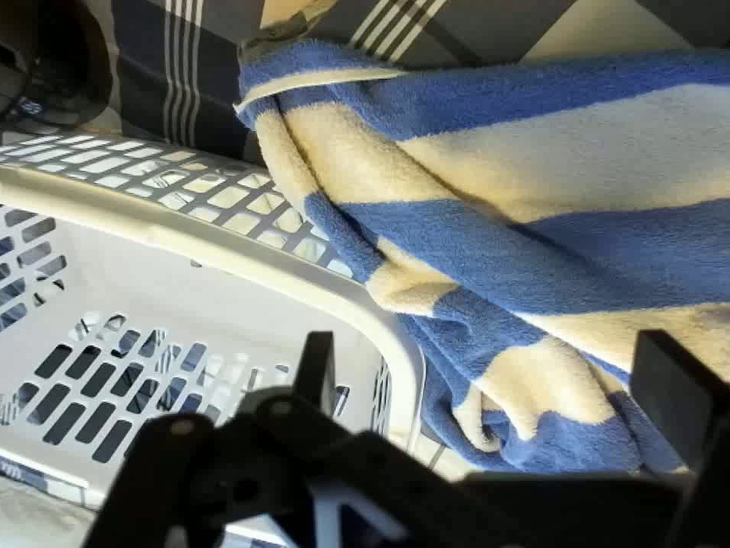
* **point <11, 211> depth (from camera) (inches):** 27.8
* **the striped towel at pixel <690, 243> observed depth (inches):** 11.5
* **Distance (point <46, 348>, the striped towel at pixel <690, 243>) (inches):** 30.9
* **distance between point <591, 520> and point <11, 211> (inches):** 31.0
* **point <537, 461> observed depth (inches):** 16.9
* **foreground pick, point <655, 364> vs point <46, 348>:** point <655, 364>
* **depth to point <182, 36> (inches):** 23.2
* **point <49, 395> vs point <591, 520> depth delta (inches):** 25.8
